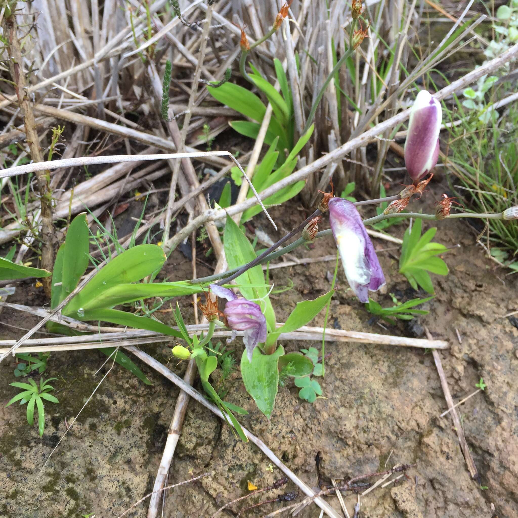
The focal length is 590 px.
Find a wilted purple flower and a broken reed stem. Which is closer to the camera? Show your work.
Wilted purple flower: pixel (354, 249), depth: about 24.6 cm
Broken reed stem: pixel (453, 413), depth: about 34.8 cm
Depths: 24.6 < 34.8
Closer to the camera: wilted purple flower
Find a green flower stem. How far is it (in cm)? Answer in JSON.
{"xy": [328, 233], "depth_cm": 27.0}
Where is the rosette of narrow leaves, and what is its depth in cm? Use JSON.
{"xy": [422, 257], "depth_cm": 37.4}
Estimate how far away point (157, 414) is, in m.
0.322
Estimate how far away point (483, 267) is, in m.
0.400
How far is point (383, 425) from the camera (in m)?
0.337
